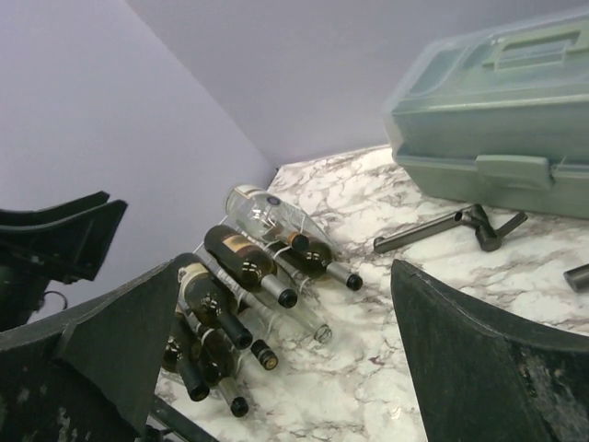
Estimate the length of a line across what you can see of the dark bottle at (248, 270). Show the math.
Actual size: about 6.9 cm
Edges: (237, 282), (265, 253)
Size in pixels = sqrt((265 - 237)^2 + (282 - 253)^2) = 40 px
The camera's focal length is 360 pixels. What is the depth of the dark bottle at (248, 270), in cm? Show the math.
Distance = focal length * actual size / size in pixels = 360 * 6.9 / 40 = 62.1 cm
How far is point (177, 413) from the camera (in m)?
0.72
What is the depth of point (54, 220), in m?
0.35
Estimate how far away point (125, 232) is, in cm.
82.5
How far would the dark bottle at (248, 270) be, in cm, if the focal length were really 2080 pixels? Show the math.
Distance = focal length * actual size / size in pixels = 2080 * 6.9 / 40 = 358.8 cm
